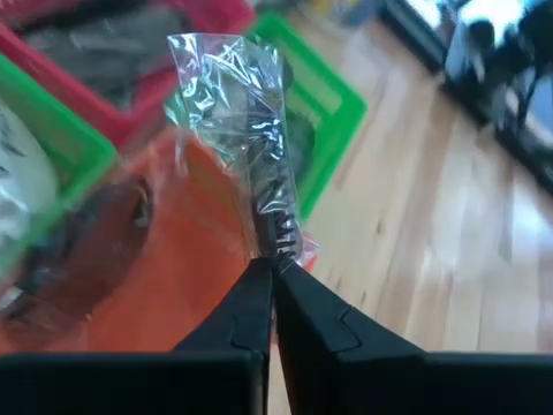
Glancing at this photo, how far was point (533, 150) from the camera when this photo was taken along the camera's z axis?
58.8cm

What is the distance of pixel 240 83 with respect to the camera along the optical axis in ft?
0.40

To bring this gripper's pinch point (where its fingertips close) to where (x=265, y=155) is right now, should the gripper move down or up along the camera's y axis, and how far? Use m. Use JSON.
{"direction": "up", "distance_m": 0.037}

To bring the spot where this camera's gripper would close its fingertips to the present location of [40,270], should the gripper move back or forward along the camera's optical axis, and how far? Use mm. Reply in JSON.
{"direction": "forward", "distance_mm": 33}

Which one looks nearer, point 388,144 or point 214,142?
point 214,142

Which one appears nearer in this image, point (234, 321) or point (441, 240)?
point (234, 321)

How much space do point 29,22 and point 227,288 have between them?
20.1 cm

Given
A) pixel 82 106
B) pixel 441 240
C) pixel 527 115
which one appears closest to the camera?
pixel 82 106

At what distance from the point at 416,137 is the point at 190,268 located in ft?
1.13

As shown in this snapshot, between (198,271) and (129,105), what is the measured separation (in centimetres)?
11.9

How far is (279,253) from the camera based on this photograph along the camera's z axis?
0.11 metres

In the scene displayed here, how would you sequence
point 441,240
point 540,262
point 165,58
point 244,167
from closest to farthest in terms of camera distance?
1. point 244,167
2. point 165,58
3. point 441,240
4. point 540,262

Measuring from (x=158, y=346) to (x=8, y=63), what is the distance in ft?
0.54

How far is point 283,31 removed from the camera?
11.99 inches

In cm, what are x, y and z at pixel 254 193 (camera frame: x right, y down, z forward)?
(-0.7, -0.4, 11.5)

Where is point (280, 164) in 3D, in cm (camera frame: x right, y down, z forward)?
(0.1, -1.4, 11.9)

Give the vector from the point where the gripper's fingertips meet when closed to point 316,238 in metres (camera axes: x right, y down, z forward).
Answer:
(0.032, 0.005, 0.202)

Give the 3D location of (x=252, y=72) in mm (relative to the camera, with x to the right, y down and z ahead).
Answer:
(-8, -45, 124)

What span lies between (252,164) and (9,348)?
0.12 metres

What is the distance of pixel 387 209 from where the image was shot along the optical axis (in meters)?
0.38

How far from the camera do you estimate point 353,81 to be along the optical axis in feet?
1.44

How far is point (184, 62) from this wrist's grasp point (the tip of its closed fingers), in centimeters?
7.5

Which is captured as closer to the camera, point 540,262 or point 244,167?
point 244,167

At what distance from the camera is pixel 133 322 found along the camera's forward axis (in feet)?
0.66

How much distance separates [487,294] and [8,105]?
1.494 ft

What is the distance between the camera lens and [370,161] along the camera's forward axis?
393 millimetres

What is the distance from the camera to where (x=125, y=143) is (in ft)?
0.60
